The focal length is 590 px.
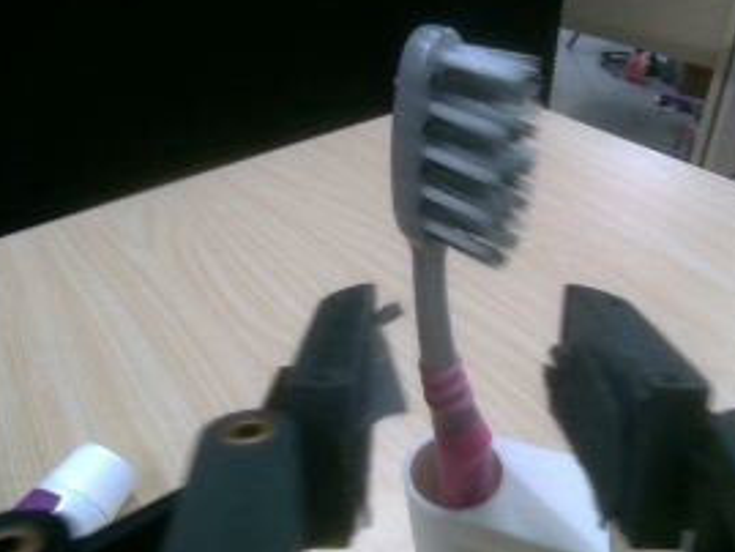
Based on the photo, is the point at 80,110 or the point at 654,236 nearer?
the point at 654,236

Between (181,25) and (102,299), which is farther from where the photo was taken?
(181,25)

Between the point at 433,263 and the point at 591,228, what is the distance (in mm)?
313

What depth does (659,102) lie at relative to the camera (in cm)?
223.5

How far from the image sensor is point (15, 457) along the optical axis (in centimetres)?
26.5

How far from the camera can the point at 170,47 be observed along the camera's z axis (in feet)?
2.360

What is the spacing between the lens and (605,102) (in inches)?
89.88

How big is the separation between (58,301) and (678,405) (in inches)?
14.12

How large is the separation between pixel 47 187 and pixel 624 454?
0.759 metres

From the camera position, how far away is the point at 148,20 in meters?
0.693

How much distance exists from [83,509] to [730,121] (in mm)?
1811

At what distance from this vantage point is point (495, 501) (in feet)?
0.383

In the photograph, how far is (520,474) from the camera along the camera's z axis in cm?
12.1

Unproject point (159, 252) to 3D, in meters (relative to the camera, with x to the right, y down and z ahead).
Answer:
(-0.131, -0.014, 0.389)

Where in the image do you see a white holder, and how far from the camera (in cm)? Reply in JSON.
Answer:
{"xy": [520, 512], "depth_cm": 11.4}

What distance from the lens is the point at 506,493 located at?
118 mm

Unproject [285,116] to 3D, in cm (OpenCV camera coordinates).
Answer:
(-11.1, -22.2, 84.3)

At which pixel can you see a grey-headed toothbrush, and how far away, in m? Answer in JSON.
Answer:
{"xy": [465, 157], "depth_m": 0.080}

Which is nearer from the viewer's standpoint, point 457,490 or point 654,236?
point 457,490
